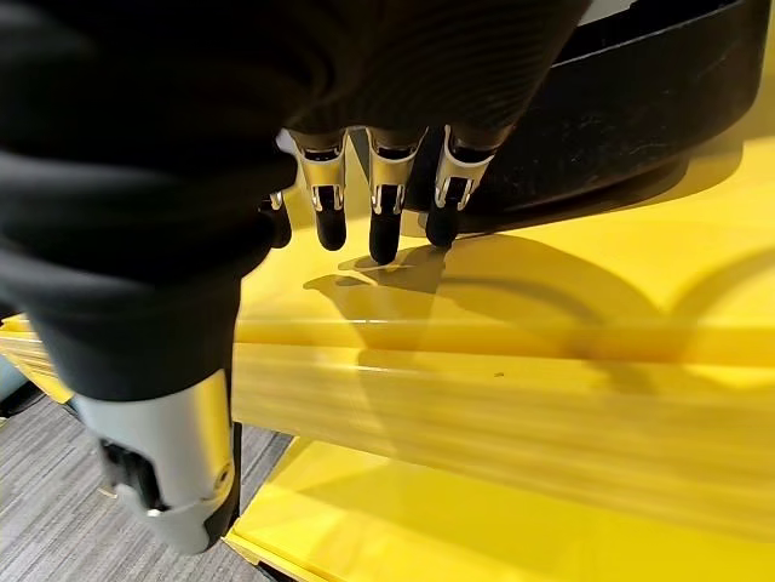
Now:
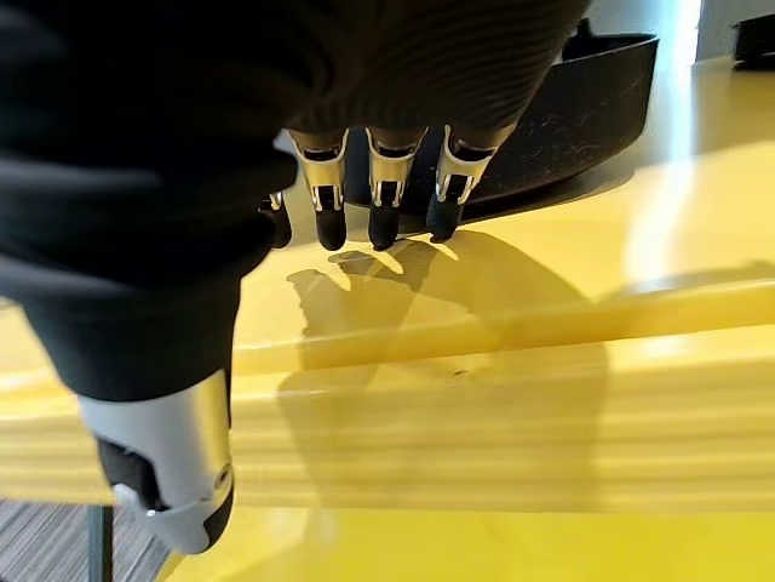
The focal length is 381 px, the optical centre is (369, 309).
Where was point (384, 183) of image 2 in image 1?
on the gripper
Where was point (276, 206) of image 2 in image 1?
on the gripper
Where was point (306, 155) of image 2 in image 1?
on the gripper
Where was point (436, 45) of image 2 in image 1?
on the gripper
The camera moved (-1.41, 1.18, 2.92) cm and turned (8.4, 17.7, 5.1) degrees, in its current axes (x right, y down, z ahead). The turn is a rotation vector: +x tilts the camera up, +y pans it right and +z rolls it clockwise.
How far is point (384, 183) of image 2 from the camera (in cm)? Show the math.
In image 1: it moves with the camera, so can't triangulate
Estimated depth ≈ 14.5 cm
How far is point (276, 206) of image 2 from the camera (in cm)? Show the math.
In image 1: it moves with the camera, so can't triangulate
Estimated depth ≈ 16.8 cm
